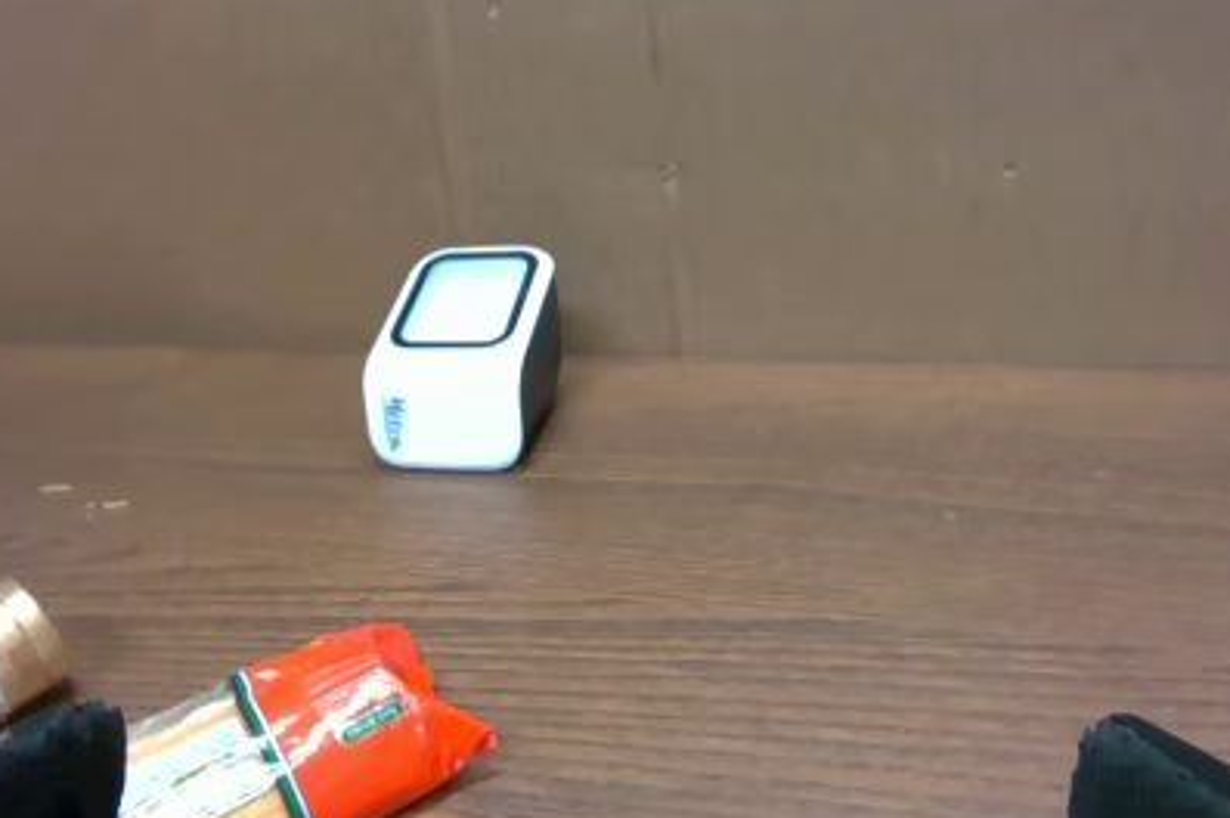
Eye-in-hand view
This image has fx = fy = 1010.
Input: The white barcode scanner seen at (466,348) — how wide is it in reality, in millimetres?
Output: My estimate is 106mm.
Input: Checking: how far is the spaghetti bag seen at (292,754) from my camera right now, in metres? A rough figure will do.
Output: Around 0.32m.
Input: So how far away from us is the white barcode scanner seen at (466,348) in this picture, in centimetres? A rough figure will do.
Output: Roughly 54cm from the viewpoint.
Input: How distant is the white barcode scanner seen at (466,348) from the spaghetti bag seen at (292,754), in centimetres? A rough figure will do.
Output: I'd say 26cm.
